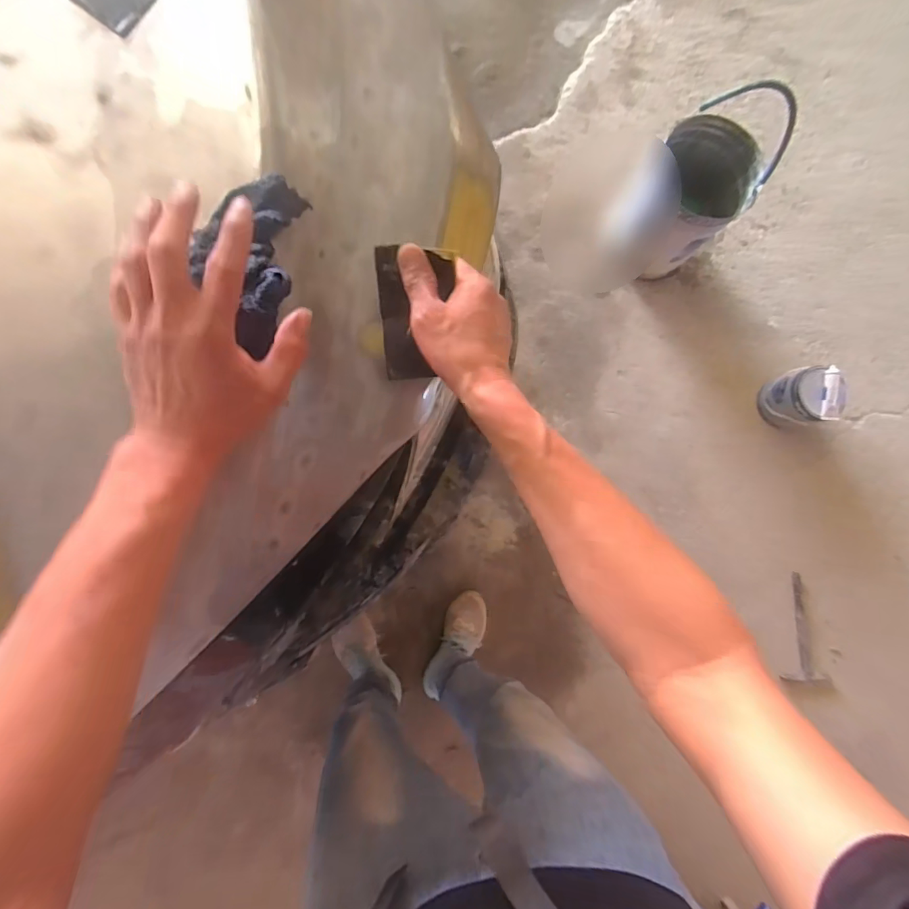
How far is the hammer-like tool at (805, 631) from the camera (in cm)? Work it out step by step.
Edge pixels: (793, 571), (827, 691)
True size across the line of sight ≈ 39.3 cm
Size in pixels = √((827 - 793)² + (691 - 571)²) = 125 px
Focal length ≈ 480 px
Distance = focal length · true size / size in pixels = 480 · 39.3 / 125 = 150.9 cm
